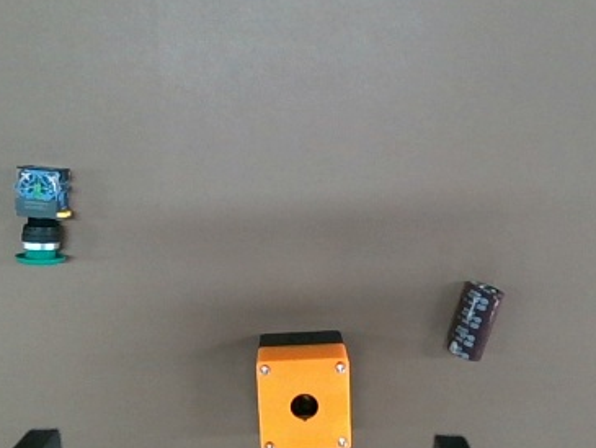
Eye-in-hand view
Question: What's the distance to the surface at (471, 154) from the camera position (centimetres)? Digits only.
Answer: 52.2

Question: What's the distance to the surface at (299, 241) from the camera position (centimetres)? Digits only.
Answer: 53.4

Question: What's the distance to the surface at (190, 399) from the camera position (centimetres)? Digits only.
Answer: 56.1

